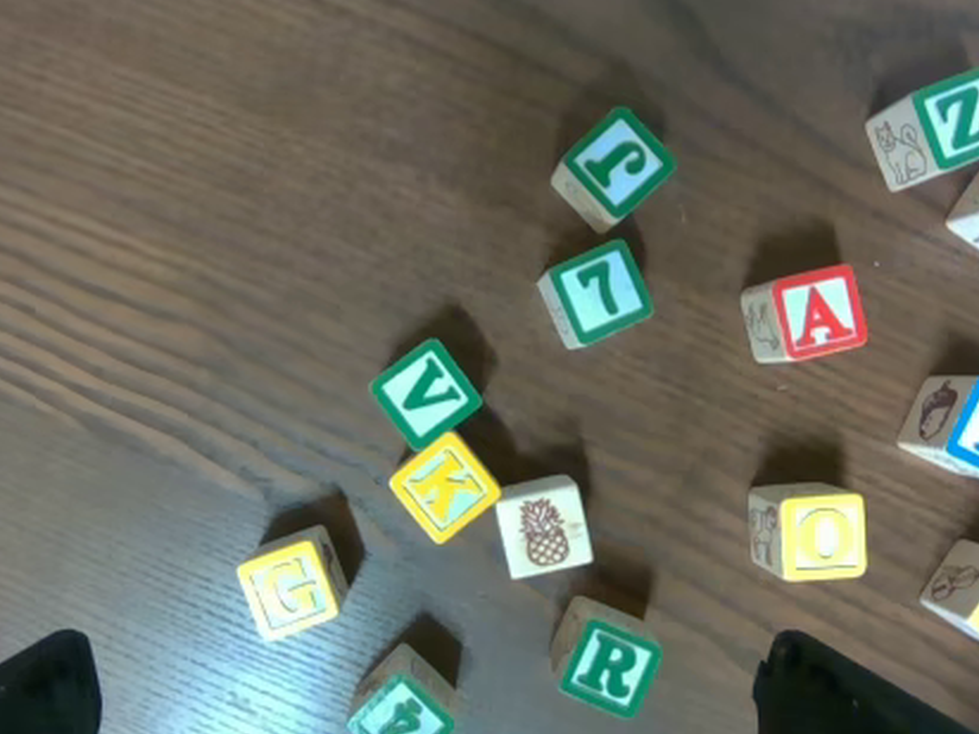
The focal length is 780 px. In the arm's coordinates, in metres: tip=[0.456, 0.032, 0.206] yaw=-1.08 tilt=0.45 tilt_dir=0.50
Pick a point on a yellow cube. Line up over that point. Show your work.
Yellow cube: at (445, 488)
Going straight down, the gripper lands at: (418, 498)
Gap right in the image ~ 0.010 m
Gap up in the image ~ 0.004 m
Image right, in the arm's axes = (cos(yaw), sin(yaw)) = (cos(-1.08), sin(-1.08)) = (0.471, -0.882)
Image up, in the arm's axes = (-sin(yaw), cos(yaw)) = (0.882, 0.471)
Move = gap right * image right + gap up * image up = 0.010 * (0.471, -0.882) + 0.004 * (0.882, 0.471) = (0.008, -0.007) m
Target = tip + move = (0.456, 0.032) + (0.008, -0.007) = (0.464, 0.025) m
Length of the move = sqrt(0.008**2 + (-0.007)**2) = 0.011 m
Lined up to begin with (within 0.02 m)? 0.011 < 0.02, so yes
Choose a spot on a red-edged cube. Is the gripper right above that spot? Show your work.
Red-edged cube: at (804, 309)
Going straight down, the gripper lands at: (418, 498)
Gap right in the image ~ 0.135 m
Gap up in the image ~ 0.068 m
Image right, in the arm's axes = (cos(yaw), sin(yaw)) = (cos(-1.08), sin(-1.08)) = (0.471, -0.882)
Image up, in the arm's axes = (-sin(yaw), cos(yaw)) = (0.882, 0.471)
Move = gap right * image right + gap up * image up = 0.135 * (0.471, -0.882) + 0.068 * (0.882, 0.471) = (0.124, -0.087) m
Target = tip + move = (0.456, 0.032) + (0.124, -0.087) = (0.580, -0.055) m
Length of the move = sqrt(0.124**2 + (-0.087)**2) = 0.151 m
Lined up (within 0.02 m)? 0.151 >= 0.02, so no
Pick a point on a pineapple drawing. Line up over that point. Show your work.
Pineapple drawing: at (545, 535)
Going straight down, the gripper lands at: (418, 498)
Gap right in the image ~ 0.045 m
Gap up in the image ~ -0.013 m
Image right, in the arm's axes = (cos(yaw), sin(yaw)) = (cos(-1.08), sin(-1.08)) = (0.471, -0.882)
Image up, in the arm's axes = (-sin(yaw), cos(yaw)) = (0.882, 0.471)
Move = gap right * image right + gap up * image up = 0.045 * (0.471, -0.882) + (-0.013) * (0.882, 0.471) = (0.010, -0.046) m
Target = tip + move = (0.456, 0.032) + (0.010, -0.046) = (0.466, -0.014) m
Length of the move = sqrt(0.010**2 + (-0.046)**2) = 0.047 m
Lined up to begin with (within 0.02 m)? 0.047 >= 0.02, so no
